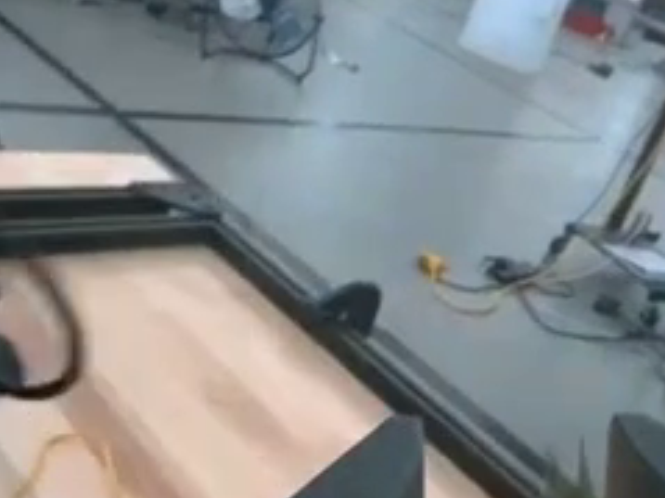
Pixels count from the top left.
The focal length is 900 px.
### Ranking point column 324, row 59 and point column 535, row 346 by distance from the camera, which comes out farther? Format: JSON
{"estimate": "point column 324, row 59"}

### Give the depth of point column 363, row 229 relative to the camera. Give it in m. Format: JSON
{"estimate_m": 3.27}

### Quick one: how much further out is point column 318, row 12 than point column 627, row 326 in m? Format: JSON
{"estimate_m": 1.64}

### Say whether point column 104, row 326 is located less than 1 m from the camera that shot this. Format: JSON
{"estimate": true}

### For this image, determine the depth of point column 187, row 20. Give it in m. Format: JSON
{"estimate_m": 4.87}

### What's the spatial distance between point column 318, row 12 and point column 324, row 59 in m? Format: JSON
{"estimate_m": 0.26}

